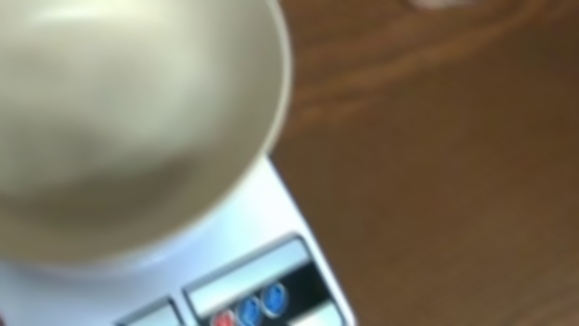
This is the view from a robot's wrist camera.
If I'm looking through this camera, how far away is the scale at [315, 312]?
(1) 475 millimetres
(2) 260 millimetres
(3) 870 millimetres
2
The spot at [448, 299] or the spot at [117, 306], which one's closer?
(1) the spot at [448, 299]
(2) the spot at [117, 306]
2
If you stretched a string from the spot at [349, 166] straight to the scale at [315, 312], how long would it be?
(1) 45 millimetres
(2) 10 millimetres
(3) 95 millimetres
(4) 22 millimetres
3
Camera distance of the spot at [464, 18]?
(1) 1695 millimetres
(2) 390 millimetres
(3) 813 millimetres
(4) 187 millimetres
2
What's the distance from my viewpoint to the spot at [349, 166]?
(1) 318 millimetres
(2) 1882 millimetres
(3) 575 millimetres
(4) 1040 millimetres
1
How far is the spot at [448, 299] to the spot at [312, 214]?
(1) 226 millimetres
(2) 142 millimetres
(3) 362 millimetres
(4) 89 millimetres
4
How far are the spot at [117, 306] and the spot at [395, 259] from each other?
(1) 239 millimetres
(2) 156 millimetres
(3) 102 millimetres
2
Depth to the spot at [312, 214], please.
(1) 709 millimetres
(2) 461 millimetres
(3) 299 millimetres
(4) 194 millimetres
3
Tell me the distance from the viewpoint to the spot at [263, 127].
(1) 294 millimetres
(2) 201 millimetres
2
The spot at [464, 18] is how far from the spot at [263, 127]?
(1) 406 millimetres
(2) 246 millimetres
2
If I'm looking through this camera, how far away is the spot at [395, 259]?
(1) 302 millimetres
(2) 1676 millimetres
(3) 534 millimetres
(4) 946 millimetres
1
